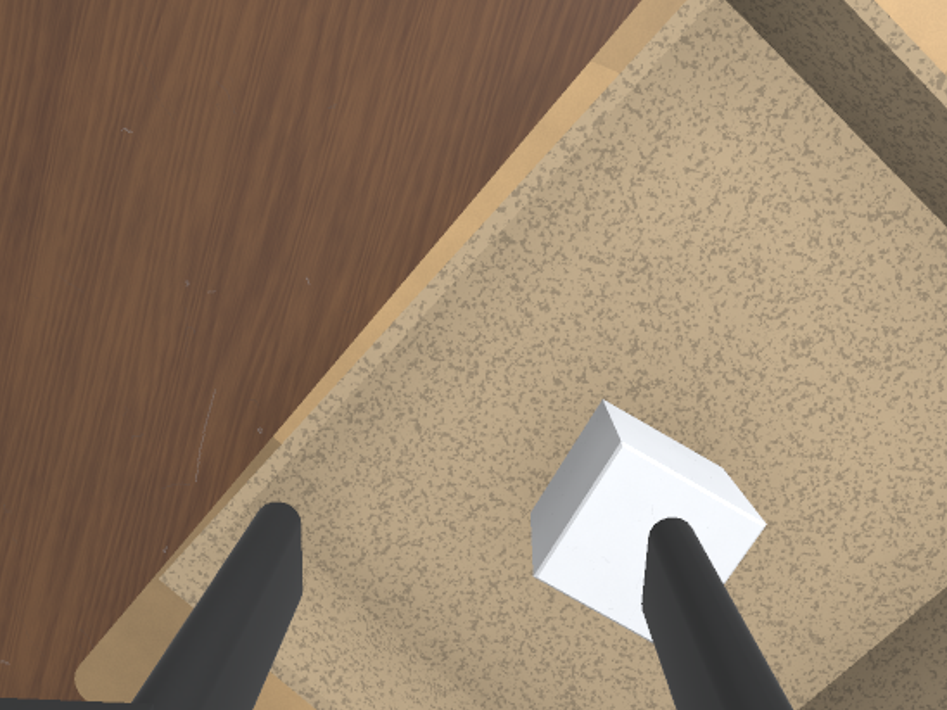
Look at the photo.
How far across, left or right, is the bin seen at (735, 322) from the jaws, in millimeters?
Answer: right: 91
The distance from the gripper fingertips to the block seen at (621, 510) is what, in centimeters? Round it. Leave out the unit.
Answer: 10
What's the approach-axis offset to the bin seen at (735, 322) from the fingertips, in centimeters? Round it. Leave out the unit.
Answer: 14
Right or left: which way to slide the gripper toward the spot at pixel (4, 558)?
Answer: left
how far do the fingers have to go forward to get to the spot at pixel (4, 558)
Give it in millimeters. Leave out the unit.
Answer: 150
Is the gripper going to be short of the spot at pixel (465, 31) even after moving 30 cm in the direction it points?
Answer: Nope
